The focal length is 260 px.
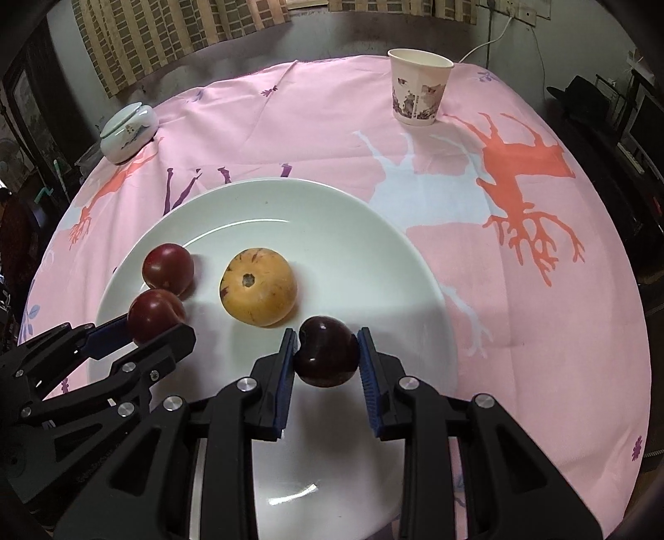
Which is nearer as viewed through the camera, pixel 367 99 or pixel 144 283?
pixel 144 283

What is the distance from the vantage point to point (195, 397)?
5.37 inches

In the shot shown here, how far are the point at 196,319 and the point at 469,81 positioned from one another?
1.658 ft

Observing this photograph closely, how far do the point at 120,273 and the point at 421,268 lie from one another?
22.6cm

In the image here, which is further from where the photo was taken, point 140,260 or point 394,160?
point 394,160

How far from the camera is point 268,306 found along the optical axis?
0.438 feet

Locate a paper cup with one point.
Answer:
(418, 86)

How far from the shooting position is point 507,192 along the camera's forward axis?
175 mm

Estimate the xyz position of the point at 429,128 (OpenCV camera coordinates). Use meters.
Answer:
(0.111, -0.157, 0.234)

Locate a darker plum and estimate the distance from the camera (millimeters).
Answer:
(329,351), 106 millimeters

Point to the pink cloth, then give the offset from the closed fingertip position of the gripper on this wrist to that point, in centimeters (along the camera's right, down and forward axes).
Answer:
(540,290), offset (15.1, -2.3, 0.7)

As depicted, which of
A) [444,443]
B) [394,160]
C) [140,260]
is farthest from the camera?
[394,160]

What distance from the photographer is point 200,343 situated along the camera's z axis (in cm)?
15.4

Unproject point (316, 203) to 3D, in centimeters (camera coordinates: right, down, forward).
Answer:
(-0.8, -4.6, 16.9)

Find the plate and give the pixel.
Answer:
(332, 220)

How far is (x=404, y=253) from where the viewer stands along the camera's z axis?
0.137 m

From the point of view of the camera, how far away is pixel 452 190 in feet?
0.608

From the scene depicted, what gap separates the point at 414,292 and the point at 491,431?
0.287 feet

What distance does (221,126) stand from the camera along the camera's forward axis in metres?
0.306

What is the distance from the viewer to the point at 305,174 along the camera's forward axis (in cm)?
22.1
